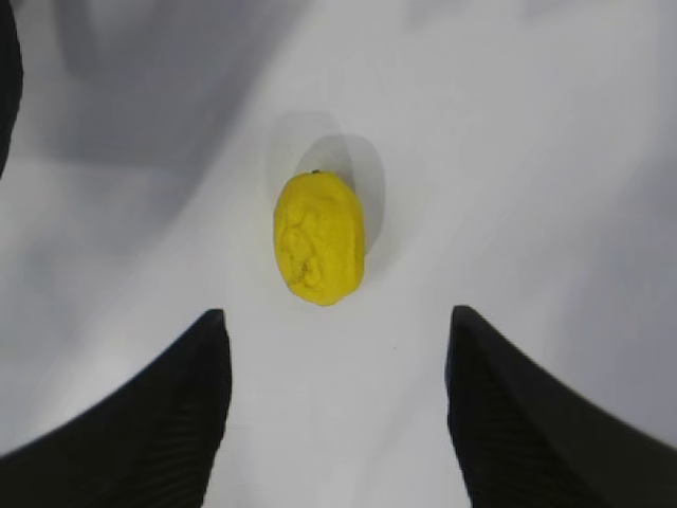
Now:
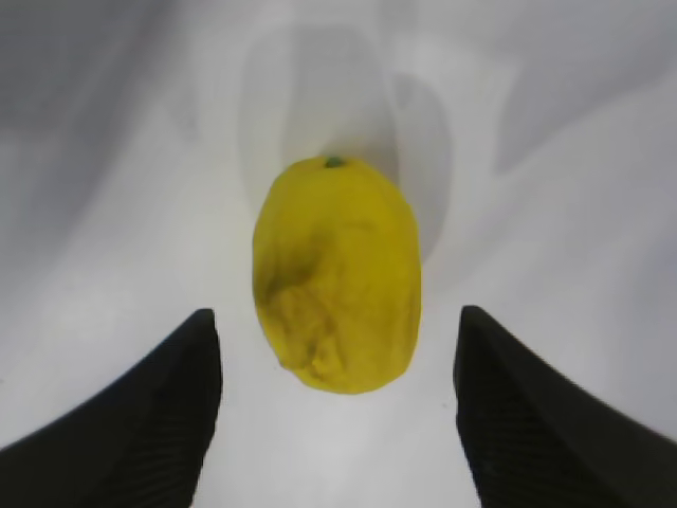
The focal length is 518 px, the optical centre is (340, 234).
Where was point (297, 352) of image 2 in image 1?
[297, 271]
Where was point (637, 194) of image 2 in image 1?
[496, 201]
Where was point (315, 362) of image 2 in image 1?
[306, 277]
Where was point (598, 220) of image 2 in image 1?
[475, 217]
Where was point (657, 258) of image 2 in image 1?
[518, 242]
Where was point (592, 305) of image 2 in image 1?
[483, 273]
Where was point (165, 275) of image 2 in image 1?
[221, 250]
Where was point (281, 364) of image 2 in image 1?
[288, 285]
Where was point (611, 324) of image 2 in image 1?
[498, 287]
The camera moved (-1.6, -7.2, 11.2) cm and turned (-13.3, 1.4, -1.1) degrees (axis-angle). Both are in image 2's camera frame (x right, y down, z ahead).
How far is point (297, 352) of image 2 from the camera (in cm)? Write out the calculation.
Same point in image 1: (297, 271)
Lens distortion: small
With the camera's turn undone = (297, 271) rotated by (13.3, -1.4, 1.1) degrees = (284, 149)
Disparity in y = 149 - 352 = -203 px
Pixels from centre = 149 - 234 = -85 px
Depth = (focal length * move down - pixels from centre * move ahead) / disparity = (518 * (-7.2) - (-85) * 11.2) / (-203) = (-3729.6 - (-952)) / (-203) = -2777.6 / (-203) = 13.7 cm
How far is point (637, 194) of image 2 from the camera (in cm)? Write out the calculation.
Same point in image 1: (496, 201)
Lens distortion: small
With the camera's turn undone = (496, 201) rotated by (13.3, -1.4, 1.1) degrees = (490, 80)
Disparity in x = 490 - 637 = -147 px
Pixels from centre = 490 - 340 = 150 px
Depth = (focal length * move right - pixels from centre * move ahead) / disparity = (518 * (-1.6) - 150 * 11.2) / (-147) = (-828.8 - 1680) / (-147) = -2508.8 / (-147) = 17.1 cm
